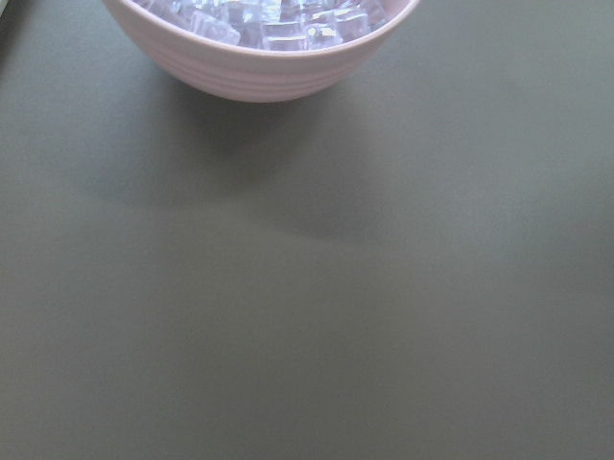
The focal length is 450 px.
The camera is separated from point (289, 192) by 11 in.
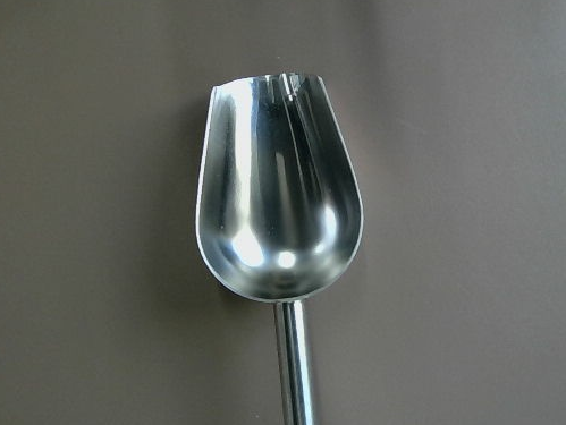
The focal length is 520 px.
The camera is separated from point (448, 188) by 13 in.
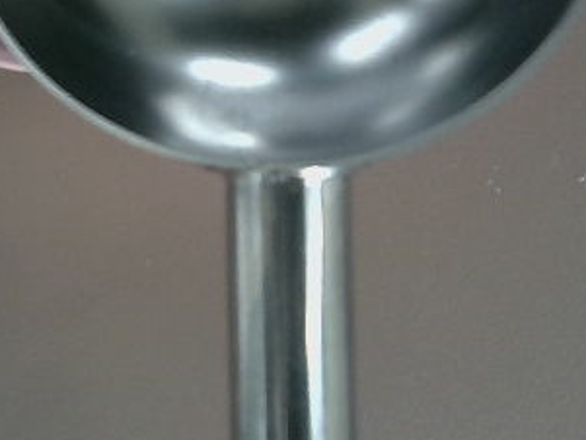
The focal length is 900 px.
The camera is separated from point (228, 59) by 5 in.
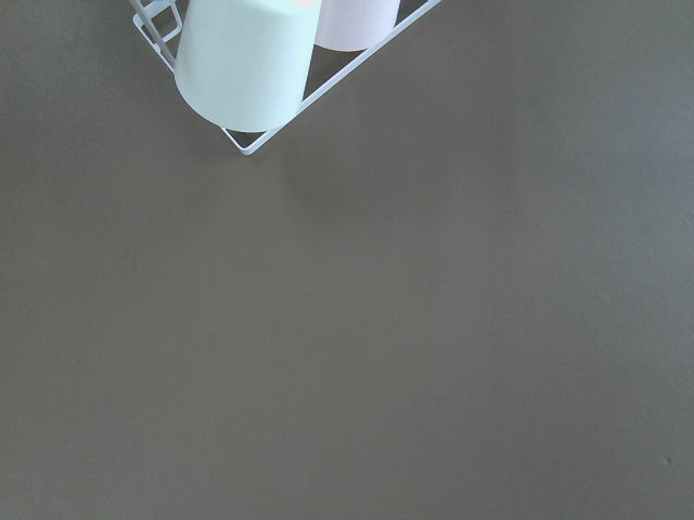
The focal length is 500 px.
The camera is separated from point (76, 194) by 14 in.
